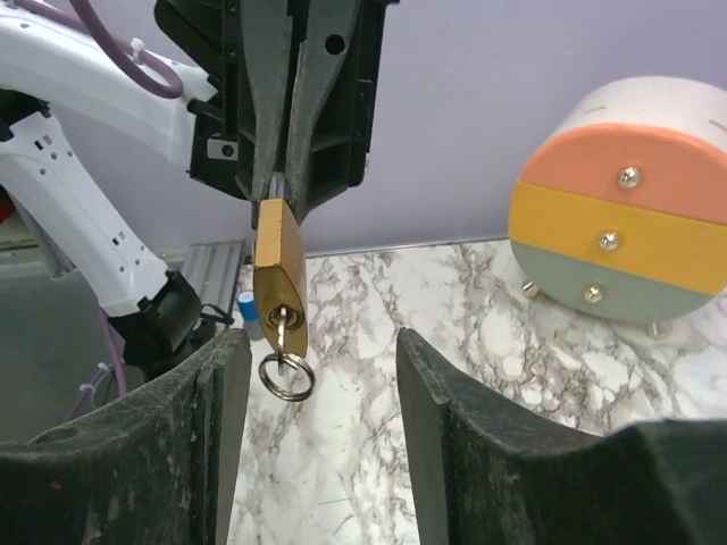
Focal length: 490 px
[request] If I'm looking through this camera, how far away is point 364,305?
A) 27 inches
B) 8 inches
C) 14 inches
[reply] A)
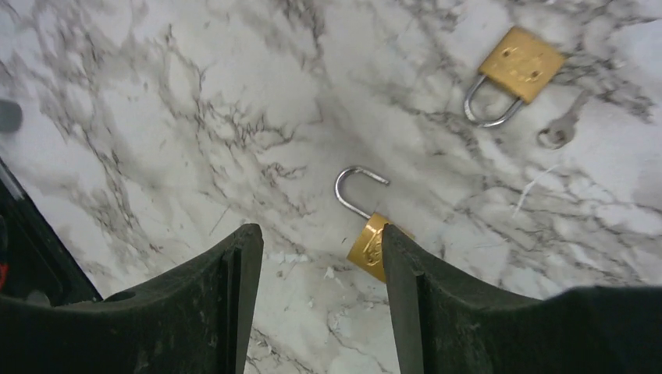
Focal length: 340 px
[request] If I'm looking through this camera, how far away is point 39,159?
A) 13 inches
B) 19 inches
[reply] A)
